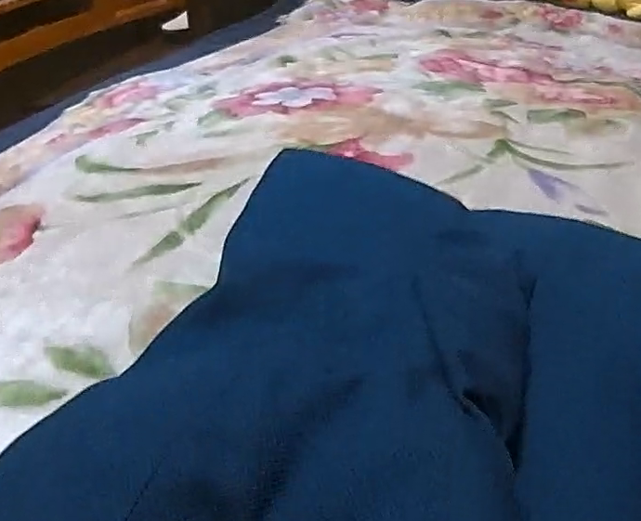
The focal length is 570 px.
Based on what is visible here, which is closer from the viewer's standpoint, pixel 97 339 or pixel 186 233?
pixel 97 339

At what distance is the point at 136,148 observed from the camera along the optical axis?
2.039 feet

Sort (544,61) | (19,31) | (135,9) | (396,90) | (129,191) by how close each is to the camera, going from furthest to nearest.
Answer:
(135,9), (19,31), (544,61), (396,90), (129,191)

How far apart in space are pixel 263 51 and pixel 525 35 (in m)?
0.604

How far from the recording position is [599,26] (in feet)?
4.141

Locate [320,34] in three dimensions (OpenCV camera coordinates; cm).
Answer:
(-1.3, -50.6, 120.9)

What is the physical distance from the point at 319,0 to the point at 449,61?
78.9cm

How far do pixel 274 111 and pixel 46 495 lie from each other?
0.594m

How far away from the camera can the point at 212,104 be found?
2.459 feet

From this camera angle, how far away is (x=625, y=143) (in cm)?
55.4

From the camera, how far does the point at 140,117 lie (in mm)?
760

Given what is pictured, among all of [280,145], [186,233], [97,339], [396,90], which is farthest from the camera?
[396,90]

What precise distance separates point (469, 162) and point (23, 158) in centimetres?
55.7

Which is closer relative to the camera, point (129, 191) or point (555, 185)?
point (555, 185)

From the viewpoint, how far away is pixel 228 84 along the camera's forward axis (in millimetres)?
849

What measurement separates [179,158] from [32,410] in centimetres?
34.8

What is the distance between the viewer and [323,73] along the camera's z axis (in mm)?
849

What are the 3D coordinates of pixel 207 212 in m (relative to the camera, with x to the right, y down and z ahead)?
(-0.090, -0.041, 0.456)

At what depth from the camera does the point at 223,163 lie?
1.794 ft

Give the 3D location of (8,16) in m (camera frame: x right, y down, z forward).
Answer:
(-0.844, -0.706, 1.287)

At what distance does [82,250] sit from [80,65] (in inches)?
54.74

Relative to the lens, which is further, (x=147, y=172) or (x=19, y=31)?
(x=19, y=31)

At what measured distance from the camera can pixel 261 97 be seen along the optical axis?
2.464 feet
